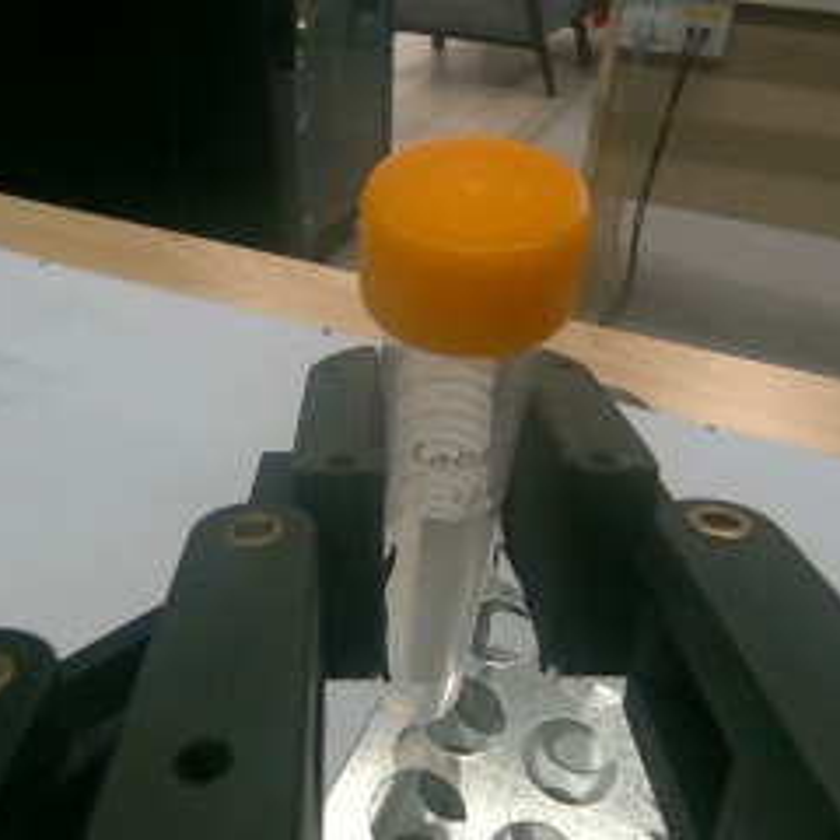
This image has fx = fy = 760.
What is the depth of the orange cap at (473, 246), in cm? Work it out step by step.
Real size ≈ 1.7 cm
Edges: (362, 246), (582, 246)
Apparent size = 582 - 362 = 220 px
Distance = focal length × real size / apparent size = 760 × 1.7 / 220 = 5.9 cm
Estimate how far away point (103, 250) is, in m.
0.534
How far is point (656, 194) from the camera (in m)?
1.409
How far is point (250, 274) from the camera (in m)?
0.509
